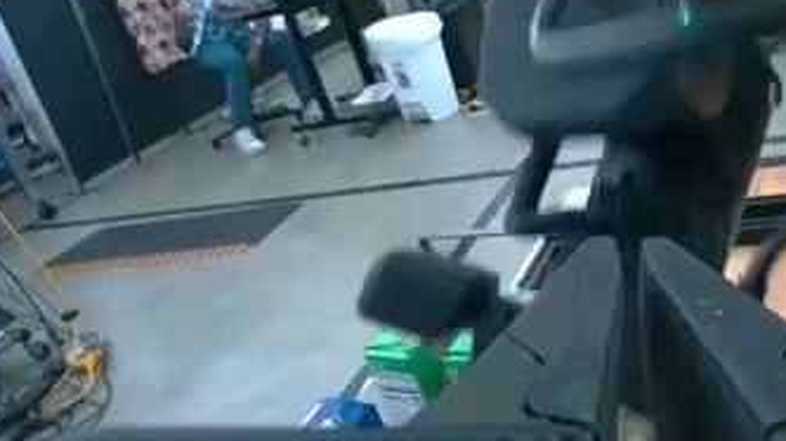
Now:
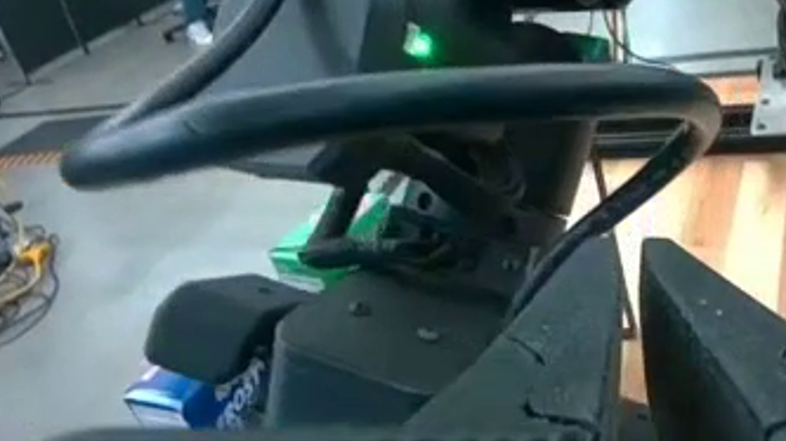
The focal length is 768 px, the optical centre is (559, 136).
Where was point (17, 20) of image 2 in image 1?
[75, 132]
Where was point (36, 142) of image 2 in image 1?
[91, 249]
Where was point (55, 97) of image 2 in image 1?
[108, 205]
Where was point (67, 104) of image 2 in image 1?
[120, 212]
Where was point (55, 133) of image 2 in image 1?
[109, 239]
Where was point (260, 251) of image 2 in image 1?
[309, 352]
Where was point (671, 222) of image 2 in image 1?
hidden
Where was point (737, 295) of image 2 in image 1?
on the gripper
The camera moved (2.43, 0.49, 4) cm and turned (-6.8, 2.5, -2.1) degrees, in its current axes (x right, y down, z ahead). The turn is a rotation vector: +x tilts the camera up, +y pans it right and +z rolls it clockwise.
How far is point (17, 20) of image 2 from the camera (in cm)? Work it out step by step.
Same point in image 1: (75, 132)
Lens distortion: small
Corrected for the turn = (75, 132) rotated by (6.8, -2.5, 2.1) degrees = (24, 20)
Shift in x = 24 - 17 = 7 px, too small to triangulate
Depth: about 471.1 cm
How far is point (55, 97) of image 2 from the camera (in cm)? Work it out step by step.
Same point in image 1: (108, 205)
Lens distortion: small
Corrected for the turn = (108, 205) rotated by (6.8, -2.5, 2.1) degrees = (62, 97)
Shift in x = 62 - 55 = 7 px, too small to triangulate
Depth: about 437.7 cm
